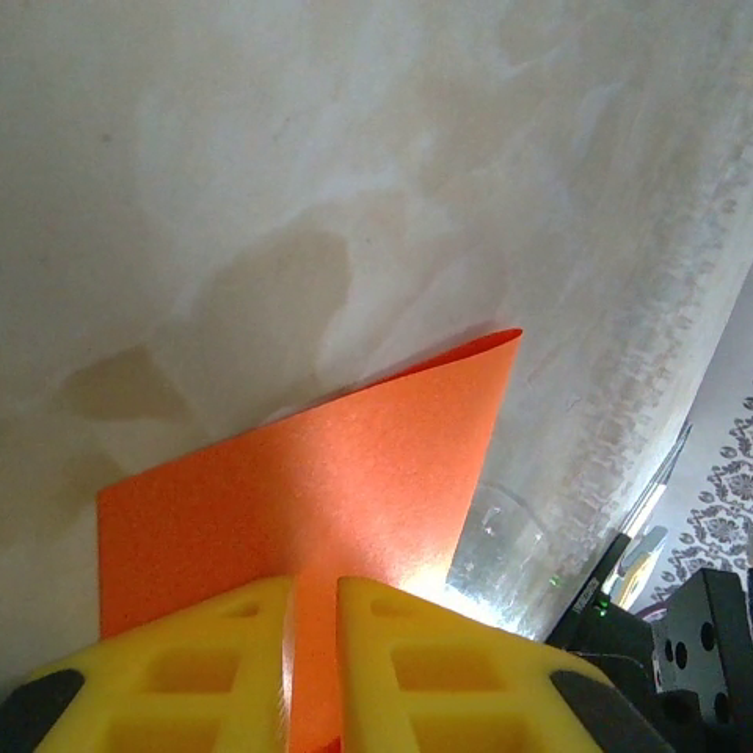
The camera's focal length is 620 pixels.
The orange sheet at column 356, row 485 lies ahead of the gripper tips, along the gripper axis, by 15 millimeters.
